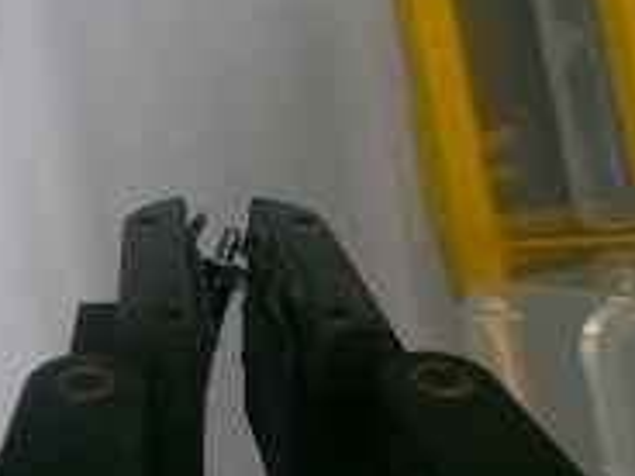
Input: How far is the spot at pixel column 205, row 115 from me, looking through this camera?
Output: 0.303m
Input: In the actual world, the spot at pixel column 426, row 457 is how far from the spot at pixel column 205, row 115?
Output: 0.251m
Input: I want the one farther from the camera, the spot at pixel column 350, row 353 or the spot at pixel column 343, row 70.
Output: the spot at pixel column 343, row 70
Input: Compute the depth of the spot at pixel column 426, row 457 in camera coordinates.
Output: 0.067m
Input: Could you check which is nearer to the camera, the spot at pixel column 353, row 136 or the spot at pixel column 181, row 343?
Output: the spot at pixel column 181, row 343
Input: Please tell me the depth of the spot at pixel column 536, row 243 as seen from the camera.
Output: 0.288m
